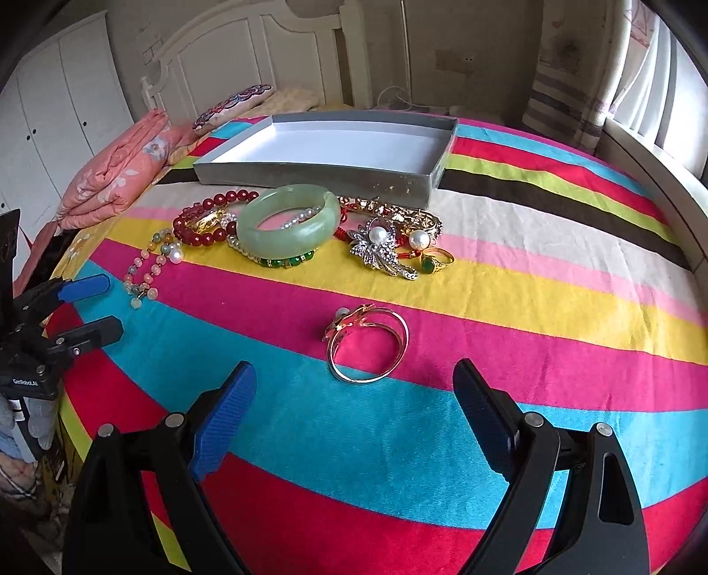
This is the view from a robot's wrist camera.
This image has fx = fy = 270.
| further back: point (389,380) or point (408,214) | point (408,214) |
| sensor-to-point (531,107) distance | 52.8 centimetres |
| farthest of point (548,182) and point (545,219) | point (548,182) |
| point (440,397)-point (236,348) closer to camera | point (440,397) |
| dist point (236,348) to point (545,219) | 25.6 centimetres |
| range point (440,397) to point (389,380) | 2.7 centimetres |
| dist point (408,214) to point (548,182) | 18.8 centimetres |
